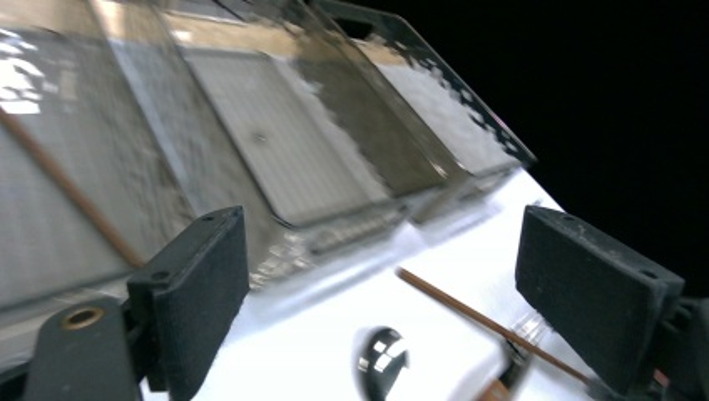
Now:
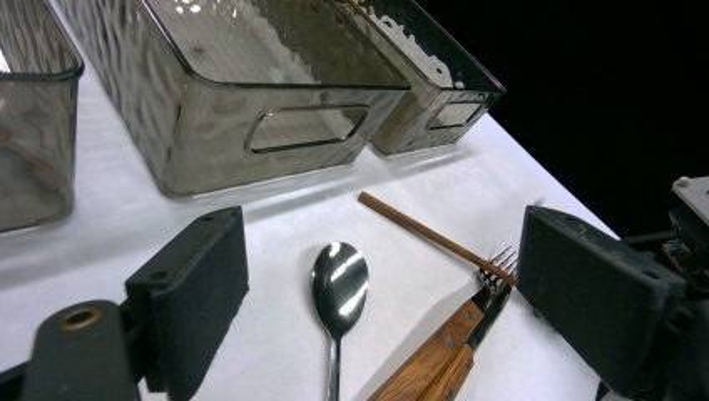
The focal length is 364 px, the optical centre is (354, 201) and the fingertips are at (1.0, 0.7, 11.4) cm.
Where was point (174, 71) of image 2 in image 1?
[261, 209]
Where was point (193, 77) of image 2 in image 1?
[277, 220]
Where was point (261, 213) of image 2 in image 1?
[317, 296]
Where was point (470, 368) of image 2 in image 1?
out of view
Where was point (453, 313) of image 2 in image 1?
[481, 389]
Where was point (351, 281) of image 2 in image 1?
[393, 371]
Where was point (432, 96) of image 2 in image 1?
[465, 180]
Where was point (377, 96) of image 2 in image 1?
[414, 196]
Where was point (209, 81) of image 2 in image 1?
[289, 224]
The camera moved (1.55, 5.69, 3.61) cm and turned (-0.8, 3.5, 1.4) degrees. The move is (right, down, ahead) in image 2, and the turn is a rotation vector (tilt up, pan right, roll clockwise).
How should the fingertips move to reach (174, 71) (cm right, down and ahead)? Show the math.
Match in image 1: (261, 209)
Lens distortion: small
Without the rotation = (261, 209) rotated by (0.8, -3.5, -1.4) degrees = (237, 207)
Shift in y = 207 − 71 = 136 px
Pixels from centre = 207 − 201 = 6 px
Depth = (focal length × move down − pixels from centre × move ahead) ÷ shift = (364 × 5.69 − 6 × 3.61) ÷ 136 = (2071.16 − 21.66) ÷ 136 = 2049.5 ÷ 136 = 15.1 cm
Right of the camera = (x − centre x) × depth ÷ focal length = (174 − 354) × 15.1 ÷ 364 = -7.5 cm
Down from the camera = (y − centre y) × depth ÷ focal length = (71 − 201) × 15.1 ÷ 364 = -5.4 cm
Offset = (right, down, depth) − fingertips = (-7.5, -5.4, 15.1) − (1.0, 0.7, 11.4) = (-8.5, -6.1, 3.7) cm
Is that point where the fingertips would close? no
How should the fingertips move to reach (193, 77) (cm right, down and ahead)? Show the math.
Match in image 1: (277, 220)
Lens distortion: small
Without the rotation = (277, 220) rotated by (0.8, -3.5, -1.4) degrees = (254, 217)
Shift in y = 217 − 77 = 140 px
Pixels from centre = 217 − 201 = 16 px
Depth = (focal length × move down − pixels from centre × move ahead) ÷ shift = (364 × 5.69 − 16 × 3.61) ÷ 140 = (2071.16 − 57.76) ÷ 140 = 2013.4 ÷ 140 = 14.4 cm
Right of the camera = (x − centre x) × depth ÷ focal length = (193 − 354) × 14.4 ÷ 364 = -6.4 cm
Down from the camera = (y − centre y) × depth ÷ focal length = (77 − 201) × 14.4 ÷ 364 = -4.9 cm
Offset = (right, down, depth) − fingertips = (-6.4, -4.9, 14.4) − (1.0, 0.7, 11.4) = (-7.4, -5.6, 3.0) cm
Is that point where the fingertips would close? no
